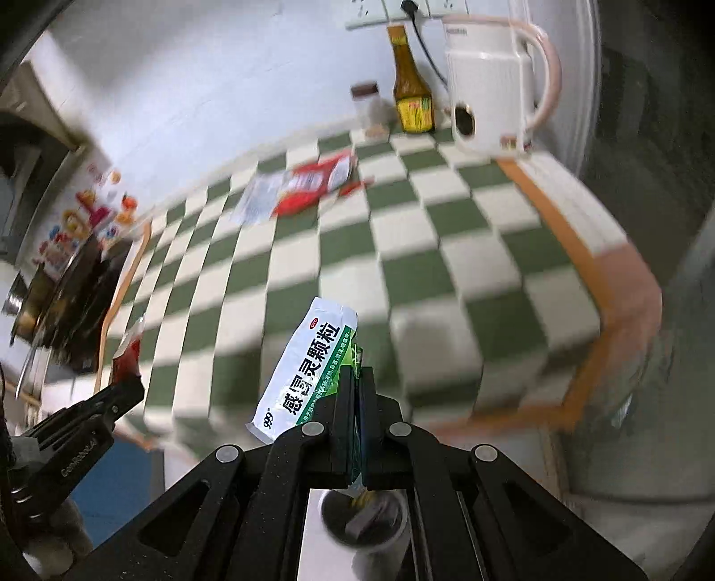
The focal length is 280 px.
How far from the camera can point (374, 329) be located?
287 millimetres

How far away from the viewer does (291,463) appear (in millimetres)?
64

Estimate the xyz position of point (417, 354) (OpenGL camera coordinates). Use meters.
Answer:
(0.059, -0.047, -0.261)

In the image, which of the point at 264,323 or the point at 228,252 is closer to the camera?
the point at 264,323

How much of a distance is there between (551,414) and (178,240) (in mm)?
801

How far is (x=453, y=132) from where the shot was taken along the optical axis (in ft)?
1.38

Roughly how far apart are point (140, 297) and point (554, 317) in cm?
71.3

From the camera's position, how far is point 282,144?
561 mm

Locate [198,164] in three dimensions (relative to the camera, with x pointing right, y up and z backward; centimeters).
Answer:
(-40.1, 35.8, -55.3)

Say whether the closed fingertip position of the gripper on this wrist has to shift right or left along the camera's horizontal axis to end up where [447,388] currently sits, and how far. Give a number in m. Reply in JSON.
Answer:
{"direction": "right", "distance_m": 0.089}

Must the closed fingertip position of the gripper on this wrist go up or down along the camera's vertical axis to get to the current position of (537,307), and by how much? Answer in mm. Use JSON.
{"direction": "up", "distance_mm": 35}

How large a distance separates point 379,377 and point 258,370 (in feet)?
0.46

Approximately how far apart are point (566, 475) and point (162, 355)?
3.539ft

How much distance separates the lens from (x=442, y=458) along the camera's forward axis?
0.07 metres

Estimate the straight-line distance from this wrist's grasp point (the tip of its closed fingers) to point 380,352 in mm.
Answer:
145

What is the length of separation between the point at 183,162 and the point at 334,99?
0.40 meters

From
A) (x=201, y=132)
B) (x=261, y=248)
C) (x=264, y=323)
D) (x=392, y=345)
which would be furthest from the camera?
(x=201, y=132)

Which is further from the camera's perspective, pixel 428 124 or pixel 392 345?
pixel 428 124

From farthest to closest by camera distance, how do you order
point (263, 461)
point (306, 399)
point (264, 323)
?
point (264, 323) → point (306, 399) → point (263, 461)

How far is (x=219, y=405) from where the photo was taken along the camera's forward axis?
28.7cm

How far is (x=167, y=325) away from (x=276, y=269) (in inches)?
8.81

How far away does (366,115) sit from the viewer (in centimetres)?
47.0

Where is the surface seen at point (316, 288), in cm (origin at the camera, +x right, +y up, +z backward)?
(-4.9, 2.0, -33.5)

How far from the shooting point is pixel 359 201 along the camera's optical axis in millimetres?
404

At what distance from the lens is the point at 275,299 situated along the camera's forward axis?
34.5 cm

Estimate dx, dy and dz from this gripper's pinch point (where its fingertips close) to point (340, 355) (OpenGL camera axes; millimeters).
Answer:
(-9, 13, 0)

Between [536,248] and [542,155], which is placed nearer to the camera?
[536,248]
